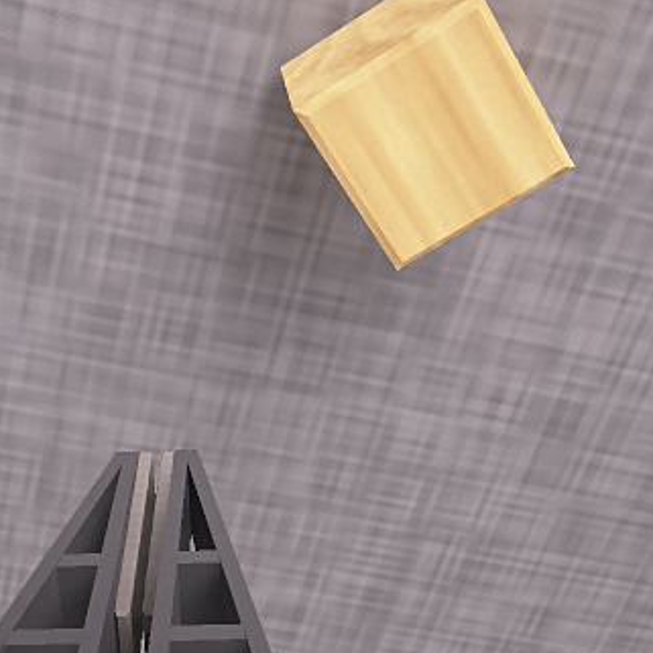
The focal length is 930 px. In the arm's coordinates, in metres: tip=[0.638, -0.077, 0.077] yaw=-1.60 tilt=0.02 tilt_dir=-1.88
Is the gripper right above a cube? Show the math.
Cube: pixel (424, 114)
Where the gripper would land: (181, 223)
Error right in the image: about 0.037 m
Error up in the image: about 0.029 m
Image right, in the arm's axes = (cos(yaw), sin(yaw)) = (cos(-1.60), sin(-1.60)) = (-0.029, -1.000)
Image up, in the arm's axes = (-sin(yaw), cos(yaw)) = (1.000, -0.029)
Move = error right * image right + error up * image up = 0.037 * (-0.029, -1.000) + 0.029 * (1.000, -0.029) = (0.028, -0.038) m
Target = tip + move = (0.638, -0.077) + (0.028, -0.038) = (0.666, -0.115) m
Distance to move = sqrt(0.028^2 + (-0.038)^2) = 0.047 m
Lined up (within 0.02 m)? 0.047 >= 0.02, so no
